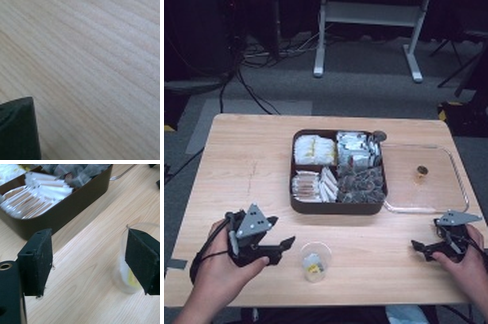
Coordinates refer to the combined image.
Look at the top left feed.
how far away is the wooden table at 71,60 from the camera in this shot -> 11.9 cm
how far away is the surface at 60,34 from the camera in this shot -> 12.6 cm
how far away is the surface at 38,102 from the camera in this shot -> 11.3 cm
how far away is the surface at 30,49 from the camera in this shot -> 12.5 cm
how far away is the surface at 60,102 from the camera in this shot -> 11.1 cm
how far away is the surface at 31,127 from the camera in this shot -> 8.0 cm
